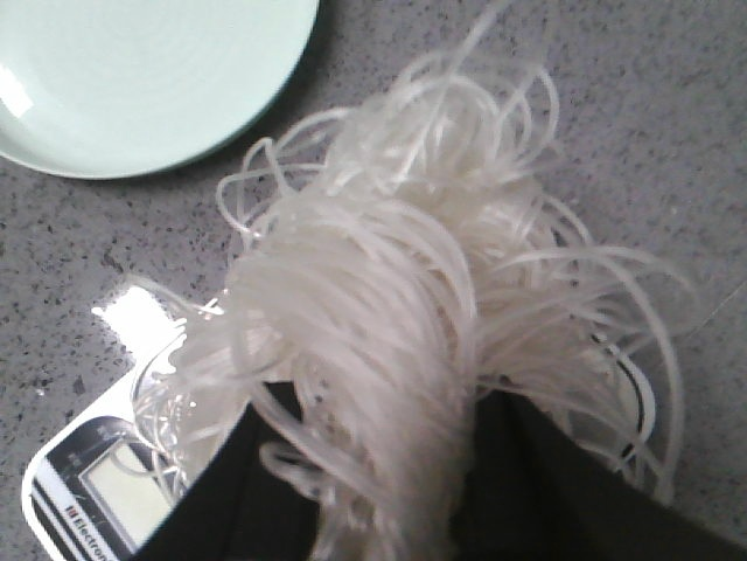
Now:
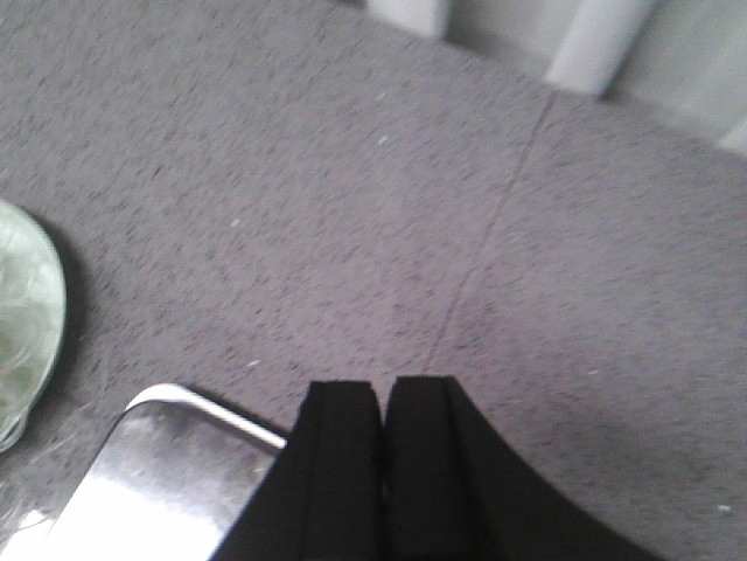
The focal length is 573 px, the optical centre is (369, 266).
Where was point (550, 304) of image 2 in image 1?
out of view
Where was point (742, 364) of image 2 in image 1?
out of view
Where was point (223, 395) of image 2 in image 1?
hidden
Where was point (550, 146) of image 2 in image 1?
out of view
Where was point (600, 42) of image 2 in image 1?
out of view
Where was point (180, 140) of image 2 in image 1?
out of view
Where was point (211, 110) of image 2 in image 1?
out of view
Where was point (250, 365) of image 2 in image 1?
hidden
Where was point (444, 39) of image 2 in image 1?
out of view
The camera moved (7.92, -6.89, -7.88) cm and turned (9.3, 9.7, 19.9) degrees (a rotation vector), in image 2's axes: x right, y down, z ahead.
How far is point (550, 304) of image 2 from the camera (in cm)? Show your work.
Match in image 1: out of view, so can't triangulate
Depth by eye ~ 36.6 cm
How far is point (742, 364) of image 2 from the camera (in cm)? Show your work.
Match in image 1: out of view, so can't triangulate
Depth by eye ~ 35.3 cm
